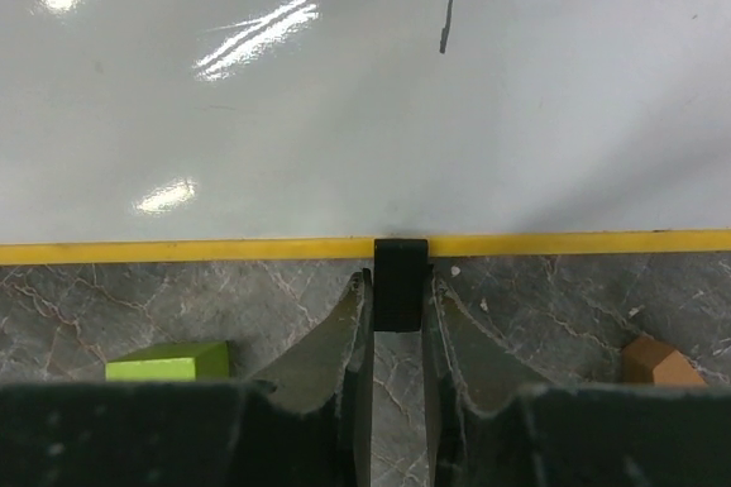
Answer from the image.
Exercise: find the lateral displacement from the fingertips to the green block at <191, 359>. Answer in centimetres. Roughly is fine.
left: 6
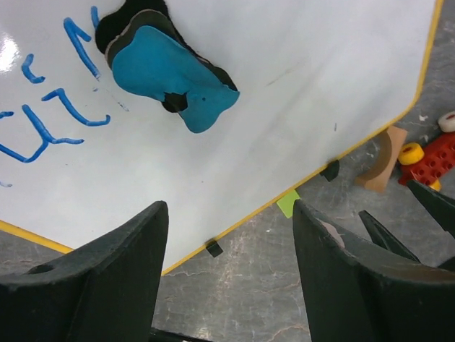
Exercise: find the lateral displacement from the fingertips to the whiteboard at <323, 58>. Answer in centimetres. Roughly is fine.
right: 7
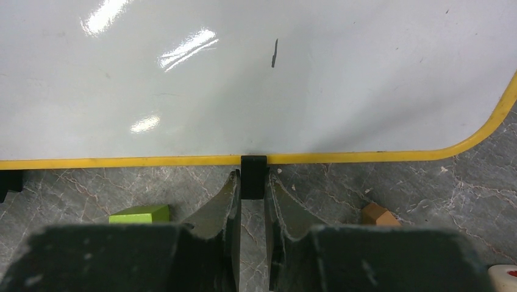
Exercise: find the lateral displacement from the fingertips to the green block at <141, 214>. Answer in centimetres. Roughly is fine.
left: 6
